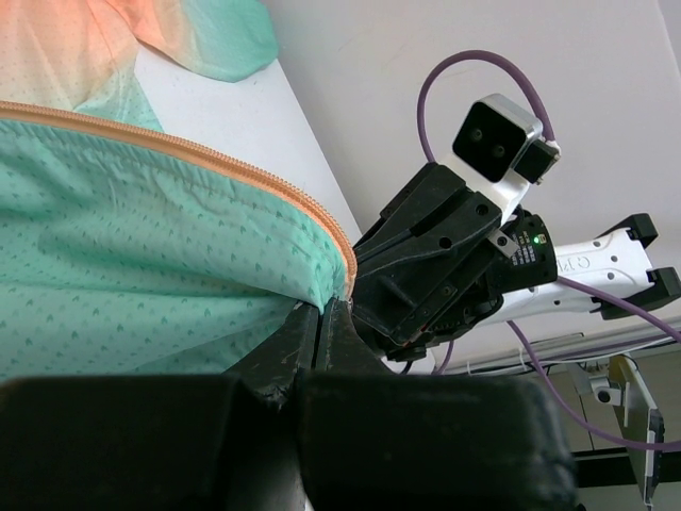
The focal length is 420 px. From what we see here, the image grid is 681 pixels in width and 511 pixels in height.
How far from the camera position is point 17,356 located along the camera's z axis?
0.139m

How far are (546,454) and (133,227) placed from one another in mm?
145

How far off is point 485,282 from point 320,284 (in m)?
0.233

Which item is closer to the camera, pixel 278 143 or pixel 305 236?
pixel 305 236

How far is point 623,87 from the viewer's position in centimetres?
61.7

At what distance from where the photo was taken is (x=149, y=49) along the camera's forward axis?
473mm

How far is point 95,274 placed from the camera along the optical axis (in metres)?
0.150

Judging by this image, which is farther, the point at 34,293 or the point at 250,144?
the point at 250,144

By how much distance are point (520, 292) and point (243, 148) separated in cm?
39.3

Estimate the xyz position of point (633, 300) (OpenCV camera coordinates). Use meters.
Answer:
(0.303, 0.043, 0.428)

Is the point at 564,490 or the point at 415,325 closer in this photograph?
the point at 564,490

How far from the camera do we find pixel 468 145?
0.903 ft

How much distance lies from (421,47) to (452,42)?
0.051m

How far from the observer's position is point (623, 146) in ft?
2.108

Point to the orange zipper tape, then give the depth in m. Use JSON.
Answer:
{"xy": [255, 175], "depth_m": 0.139}

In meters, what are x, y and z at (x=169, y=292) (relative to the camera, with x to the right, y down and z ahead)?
(-0.060, 0.012, 0.147)

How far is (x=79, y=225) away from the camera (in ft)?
0.488

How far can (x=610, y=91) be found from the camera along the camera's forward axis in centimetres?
62.4
